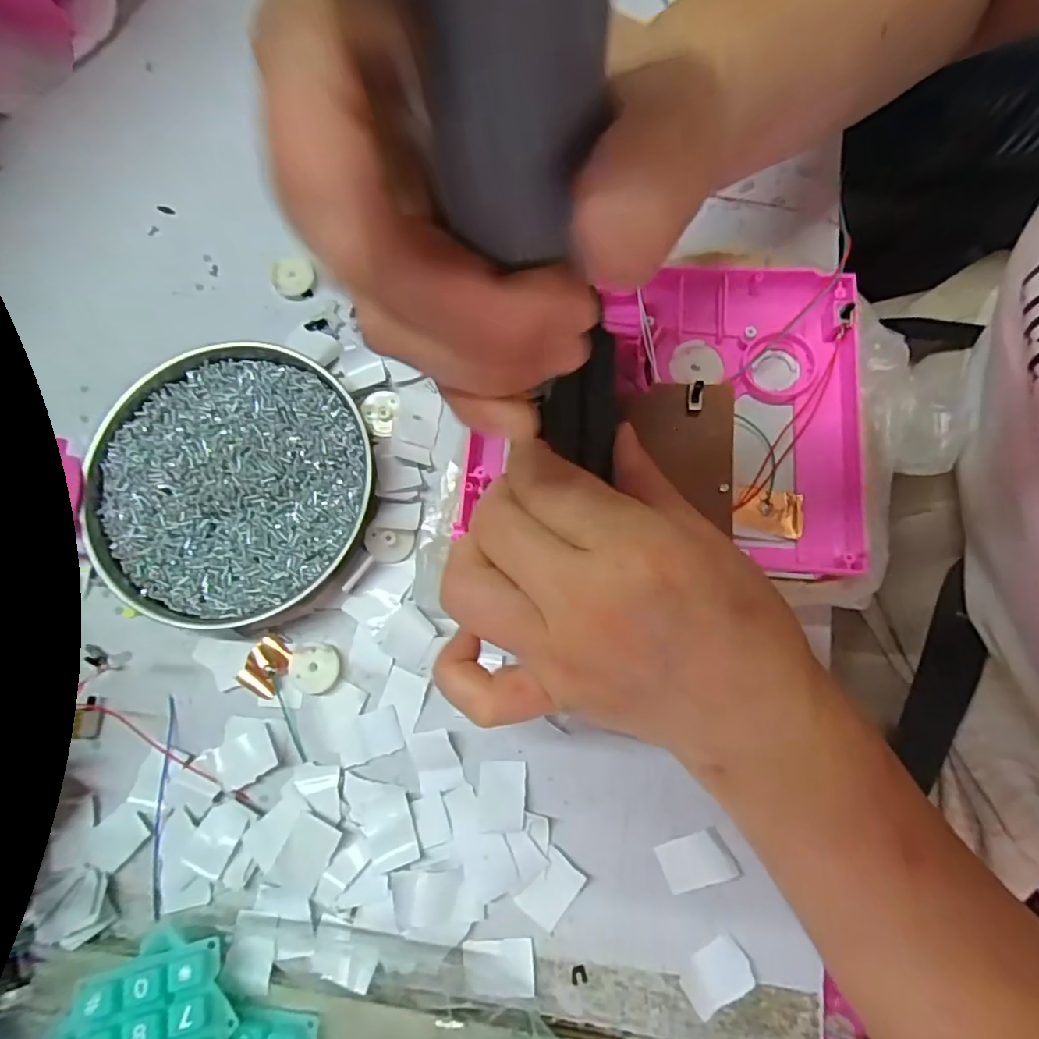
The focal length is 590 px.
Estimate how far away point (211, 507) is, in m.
0.272
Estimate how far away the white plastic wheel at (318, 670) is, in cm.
27.2
